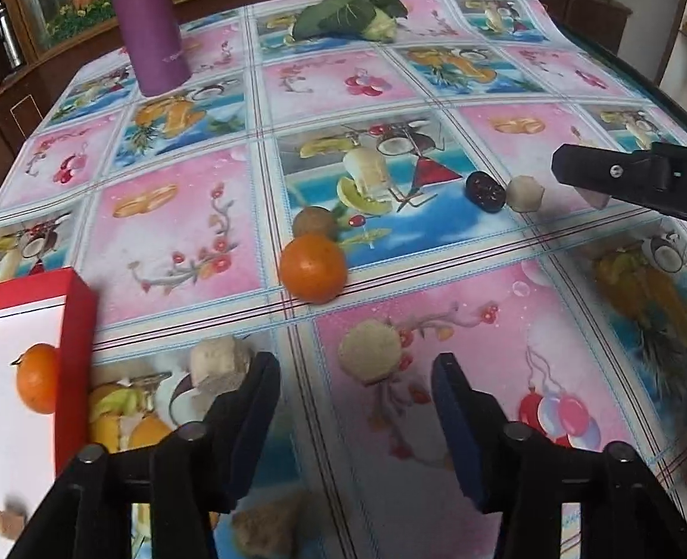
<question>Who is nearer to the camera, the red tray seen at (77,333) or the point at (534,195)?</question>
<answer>It looks like the red tray seen at (77,333) is nearer.</answer>
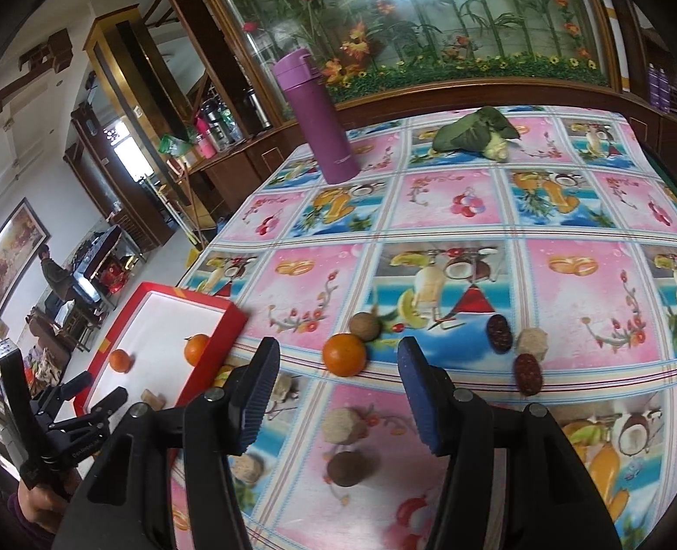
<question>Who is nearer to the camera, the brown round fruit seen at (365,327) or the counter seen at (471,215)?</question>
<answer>It looks like the brown round fruit is nearer.</answer>
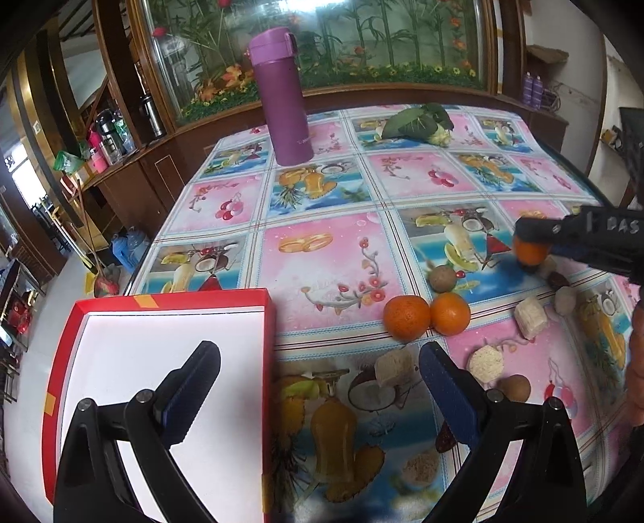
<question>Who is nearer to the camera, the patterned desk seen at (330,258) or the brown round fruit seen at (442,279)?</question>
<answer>It looks like the brown round fruit is nearer.</answer>
